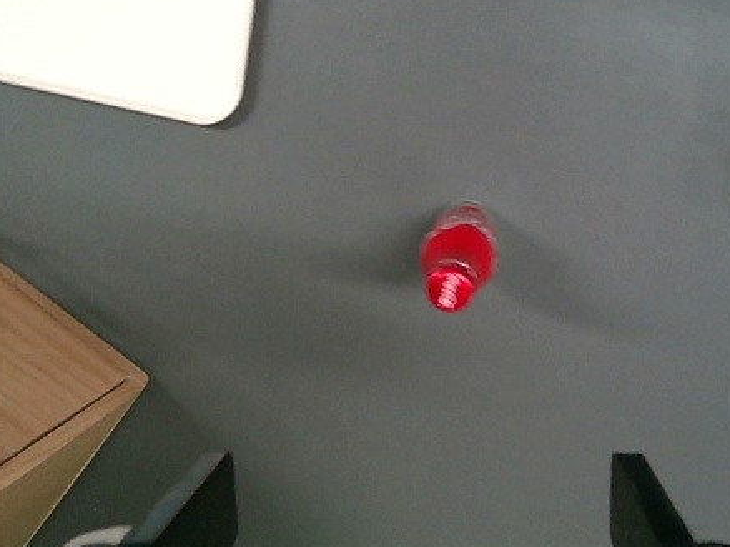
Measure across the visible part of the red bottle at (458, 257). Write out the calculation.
Real size: about 5.2 cm
Endpoints: (421, 257), (496, 257)
Apparent size = 496 - 421 = 75 px
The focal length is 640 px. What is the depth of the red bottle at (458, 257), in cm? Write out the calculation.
Depth = focal length * real size / apparent size = 640 * 5.2 / 75 = 44.4 cm
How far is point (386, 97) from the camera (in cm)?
54.0
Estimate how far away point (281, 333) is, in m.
0.593
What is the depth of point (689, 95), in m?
0.523
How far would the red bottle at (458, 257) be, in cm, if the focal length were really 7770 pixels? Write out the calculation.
Depth = focal length * real size / apparent size = 7770 * 5.2 / 75 = 538.7 cm
